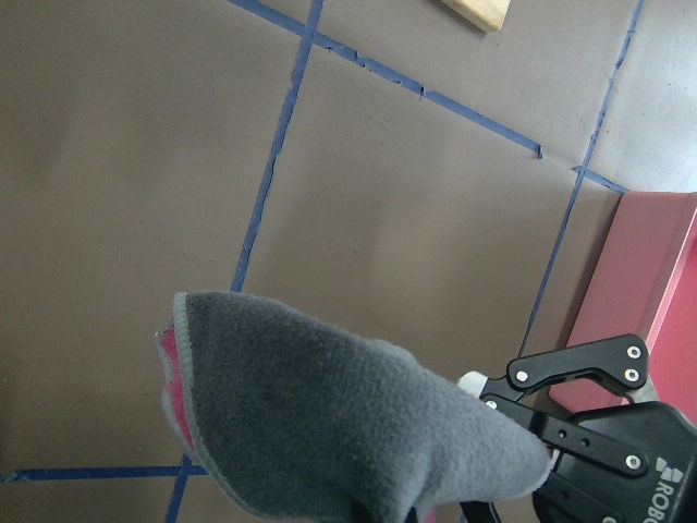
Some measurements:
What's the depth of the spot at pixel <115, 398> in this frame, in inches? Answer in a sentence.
Relative to the camera, the spot at pixel <115, 398> sits at a depth of 16.1 in.
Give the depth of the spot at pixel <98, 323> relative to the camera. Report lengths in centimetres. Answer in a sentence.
From the viewpoint of this photo, the spot at pixel <98, 323> is 39.0 cm away.
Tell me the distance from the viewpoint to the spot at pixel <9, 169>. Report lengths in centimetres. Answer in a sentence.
The depth of the spot at pixel <9, 169> is 33.8 cm.
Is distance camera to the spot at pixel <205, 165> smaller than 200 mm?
No.
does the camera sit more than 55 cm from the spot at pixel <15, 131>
No.
